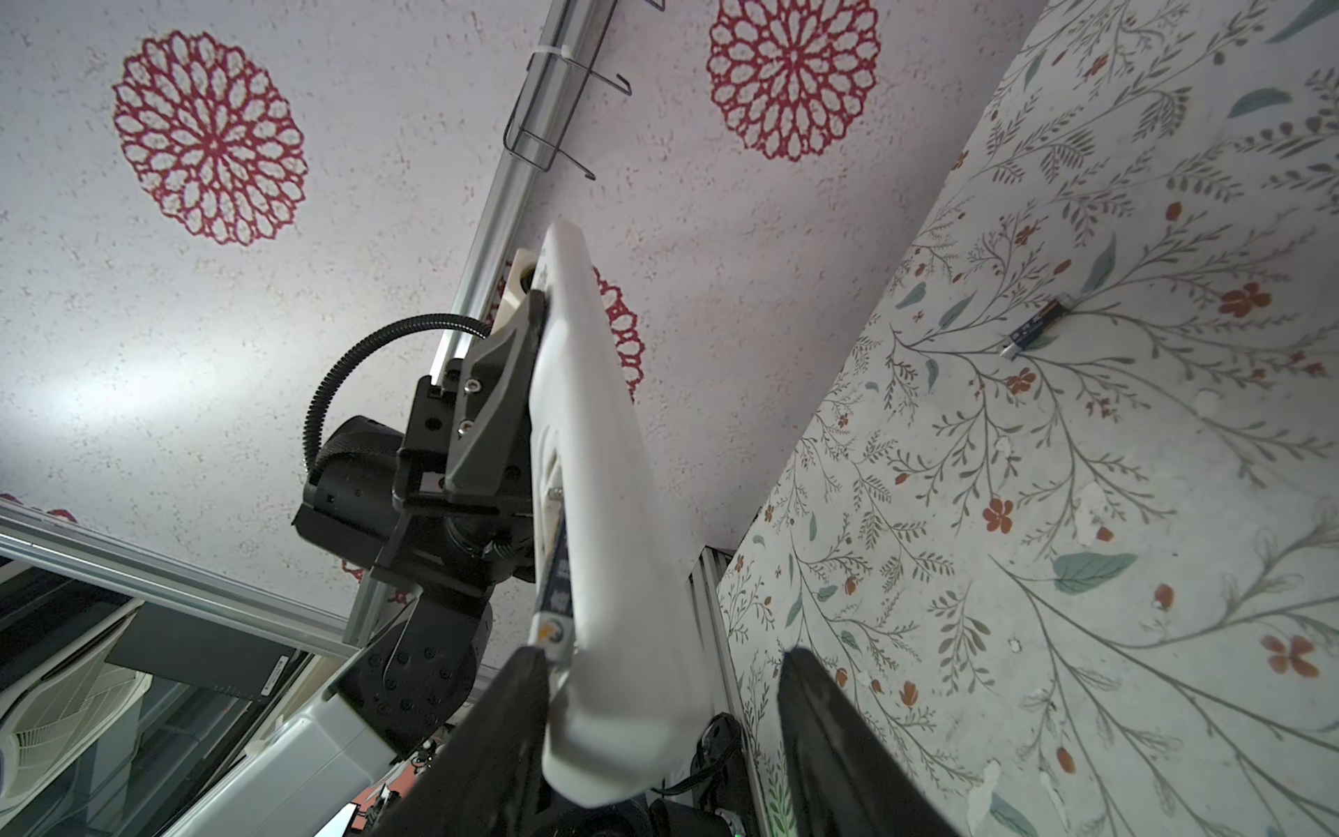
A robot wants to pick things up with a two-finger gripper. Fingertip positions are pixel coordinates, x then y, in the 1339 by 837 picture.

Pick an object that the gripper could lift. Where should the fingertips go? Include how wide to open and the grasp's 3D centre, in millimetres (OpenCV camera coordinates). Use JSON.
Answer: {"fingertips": [[1031, 302], [1045, 361]], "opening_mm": 44, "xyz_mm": [216, -42, 270]}

